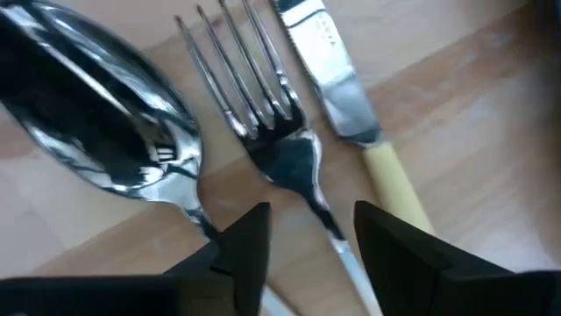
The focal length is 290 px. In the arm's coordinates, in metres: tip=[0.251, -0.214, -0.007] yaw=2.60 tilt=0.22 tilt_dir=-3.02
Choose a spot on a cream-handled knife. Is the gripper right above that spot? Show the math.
Cream-handled knife: at (307, 20)
Going straight down, the gripper lands at: (307, 209)
Error right in the picture: about 0.000 m
Error up in the picture: about 0.069 m
Picture right, in the arm's axes = (cos(yaw), sin(yaw)) = (cos(2.60), sin(2.60)) = (-0.857, 0.516)
Picture up, in the arm's axes = (-sin(yaw), cos(yaw)) = (-0.516, -0.857)
Move = error right * picture right + error up * picture up = 0.000 * (-0.857, 0.516) + 0.069 * (-0.516, -0.857) = (-0.036, -0.059) m
Target = tip + move = (0.251, -0.214) + (-0.036, -0.059) = (0.215, -0.273) m
Length of the move = sqrt((-0.036)^2 + (-0.059)^2) = 0.069 m
Lined up (within 0.02 m)? 0.069 >= 0.02, so no
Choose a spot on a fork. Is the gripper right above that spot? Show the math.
Fork: at (279, 140)
Going straight down, the gripper lands at: (307, 209)
Error right in the picture: about -0.012 m
Error up in the picture: about 0.027 m
Picture right, in the arm's axes = (cos(yaw), sin(yaw)) = (cos(2.60), sin(2.60)) = (-0.857, 0.516)
Picture up, in the arm's axes = (-sin(yaw), cos(yaw)) = (-0.516, -0.857)
Move = error right * picture right + error up * picture up = -0.012 * (-0.857, 0.516) + 0.027 * (-0.516, -0.857) = (-0.004, -0.029) m
Target = tip + move = (0.251, -0.214) + (-0.004, -0.029) = (0.247, -0.243) m
Length of the move = sqrt((-0.004)^2 + (-0.029)^2) = 0.029 m
Lined up (within 0.02 m)? 0.029 >= 0.02, so no
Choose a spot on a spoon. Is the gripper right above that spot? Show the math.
Spoon: at (96, 105)
Going straight down, the gripper lands at: (307, 209)
Error right in the picture: about -0.064 m
Error up in the picture: about 0.041 m
Picture right, in the arm's axes = (cos(yaw), sin(yaw)) = (cos(2.60), sin(2.60)) = (-0.857, 0.516)
Picture up, in the arm's axes = (-sin(yaw), cos(yaw)) = (-0.516, -0.857)
Move = error right * picture right + error up * picture up = -0.064 * (-0.857, 0.516) + 0.041 * (-0.516, -0.857) = (0.034, -0.068) m
Target = tip + move = (0.251, -0.214) + (0.034, -0.068) = (0.285, -0.282) m
Length of the move = sqrt(0.034^2 + (-0.068)^2) = 0.076 m
Lined up (within 0.02 m)? 0.076 >= 0.02, so no
